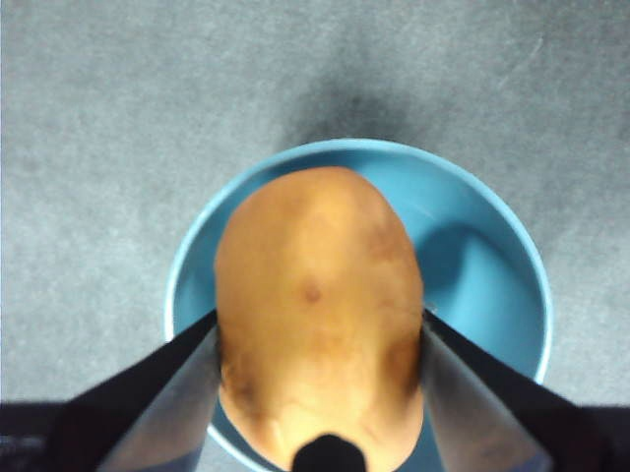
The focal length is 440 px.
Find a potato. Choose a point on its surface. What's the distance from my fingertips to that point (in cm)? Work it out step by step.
Where the fingertips would meet: pixel (322, 320), depth: about 13.4 cm
Potato: pixel (318, 270), depth: about 9.7 cm
Ahead = object depth - fingertip depth = 9.7 - 13.4 = -3.7 cm
Right of the fingertips: about -0.1 cm
Down from the fingertips: about -1.8 cm
Distance = sqrt(ahead^2 + right^2 + down^2) = sqrt((-3.7)^2 + (-0.1)^2 + (-1.8)^2) = 4.1 cm
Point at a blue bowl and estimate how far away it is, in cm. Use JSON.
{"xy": [486, 285], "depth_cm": 16.3}
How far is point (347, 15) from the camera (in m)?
0.169
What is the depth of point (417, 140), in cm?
17.7
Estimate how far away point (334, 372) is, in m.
0.094
